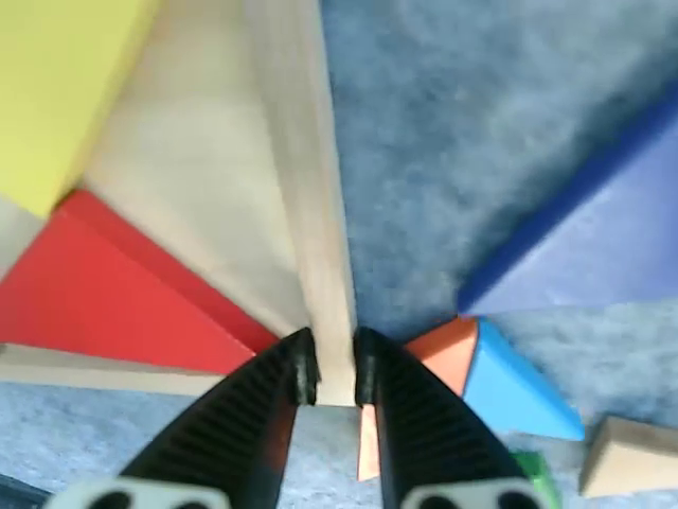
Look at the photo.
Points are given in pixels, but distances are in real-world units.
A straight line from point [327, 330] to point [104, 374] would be 7.2 cm long.
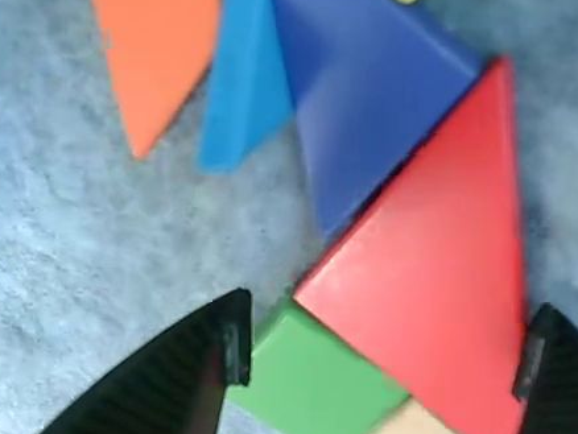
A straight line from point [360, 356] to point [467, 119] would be 6.1 cm long.
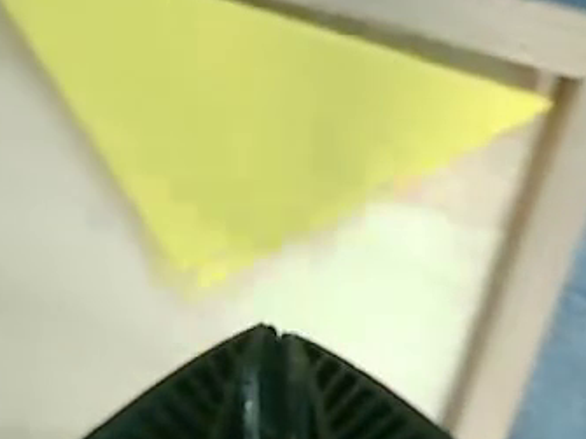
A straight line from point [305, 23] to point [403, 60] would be 1.7 cm long.
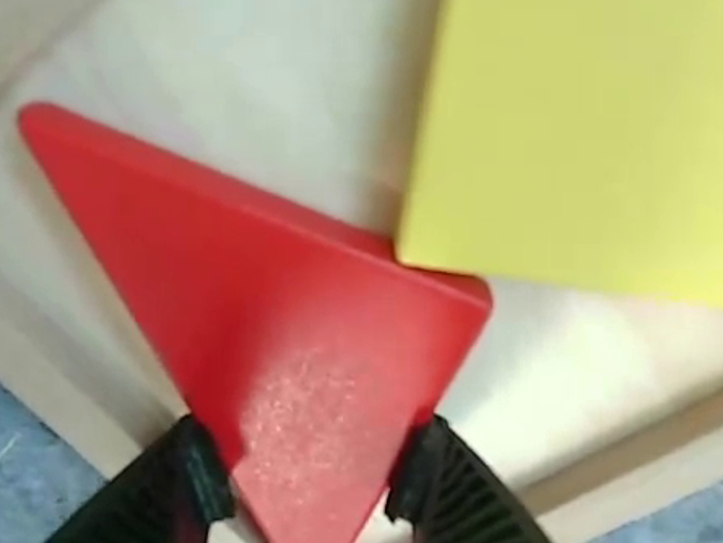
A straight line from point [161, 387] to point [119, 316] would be 1.5 cm long.
